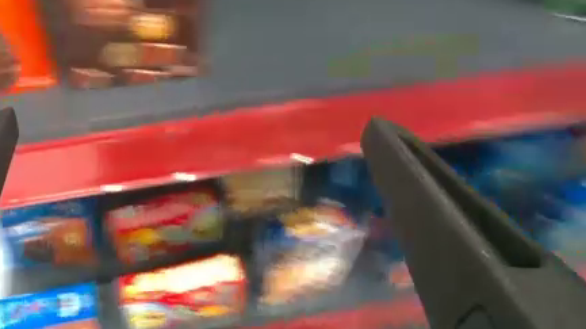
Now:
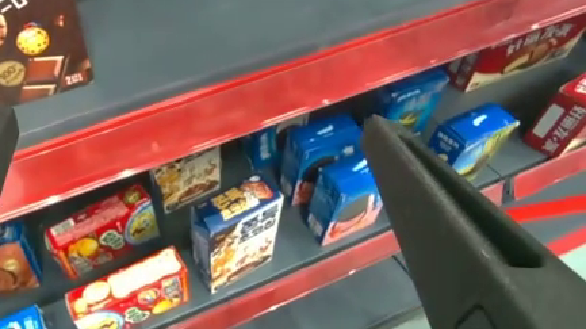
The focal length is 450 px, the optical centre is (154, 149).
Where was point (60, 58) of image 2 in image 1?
[174, 48]
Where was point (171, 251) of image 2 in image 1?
[231, 258]
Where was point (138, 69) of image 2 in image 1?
[246, 72]
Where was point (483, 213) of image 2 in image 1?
on the gripper
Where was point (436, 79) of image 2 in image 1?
[564, 139]
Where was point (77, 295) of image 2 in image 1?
[129, 281]
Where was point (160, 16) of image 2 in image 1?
[274, 22]
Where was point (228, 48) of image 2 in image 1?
[342, 64]
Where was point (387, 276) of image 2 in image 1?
out of view
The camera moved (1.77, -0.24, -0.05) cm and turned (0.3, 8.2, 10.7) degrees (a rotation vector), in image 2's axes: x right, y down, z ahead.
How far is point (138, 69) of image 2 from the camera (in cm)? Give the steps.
Same point in image 1: (246, 72)
Lens distortion: small
Corrected for the turn = (246, 72) rotated by (-0.3, -8.2, -10.7) degrees = (165, 66)
Shift in x = 165 − 138 = 27 px
Pixels from centre = 165 − 154 = 11 px
Depth = (focal length × move right − pixels from centre × move ahead) ÷ shift = (450 × 1.77 − 11 × (-0.05)) ÷ 27 = (796.5 − (-0.55)) ÷ 27 = 797.05 ÷ 27 = 29.5 cm
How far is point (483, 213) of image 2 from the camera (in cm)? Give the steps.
Same point in image 1: it moves with the camera, so can't triangulate
Estimated depth ≈ 9.0 cm
